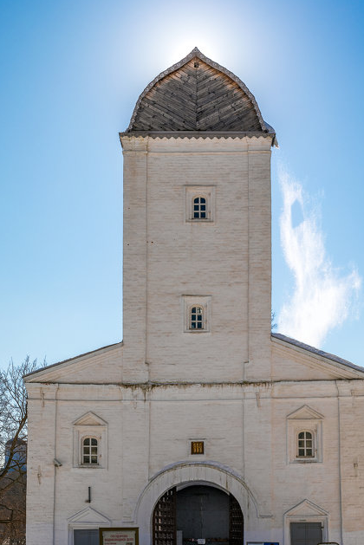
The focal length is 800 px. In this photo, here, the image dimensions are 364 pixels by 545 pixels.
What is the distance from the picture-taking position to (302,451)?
2406cm

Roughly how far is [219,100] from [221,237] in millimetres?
4761

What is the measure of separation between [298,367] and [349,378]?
1571 mm

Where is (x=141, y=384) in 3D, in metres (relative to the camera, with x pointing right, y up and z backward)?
(-1.24, -3.44, -24.47)

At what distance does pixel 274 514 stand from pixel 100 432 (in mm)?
5780

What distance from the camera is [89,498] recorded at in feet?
78.2

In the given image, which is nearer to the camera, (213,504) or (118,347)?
(118,347)

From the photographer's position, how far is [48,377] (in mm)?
24613

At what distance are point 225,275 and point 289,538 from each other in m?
8.22

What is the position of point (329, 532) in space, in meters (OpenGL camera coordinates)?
(4.36, -7.67, -23.26)

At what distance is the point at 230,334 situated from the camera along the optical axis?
2485 cm

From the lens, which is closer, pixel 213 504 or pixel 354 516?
pixel 354 516

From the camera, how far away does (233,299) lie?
82.4ft

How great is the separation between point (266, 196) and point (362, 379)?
654cm

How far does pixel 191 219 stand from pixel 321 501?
957 cm

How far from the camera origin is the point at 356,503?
23.4m

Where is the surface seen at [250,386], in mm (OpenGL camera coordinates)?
(2078, -3468, -24252)

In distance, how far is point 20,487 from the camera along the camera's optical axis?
38.3 m

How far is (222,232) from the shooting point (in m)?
25.5

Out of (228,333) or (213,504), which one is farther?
(213,504)

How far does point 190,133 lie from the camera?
25.8 meters
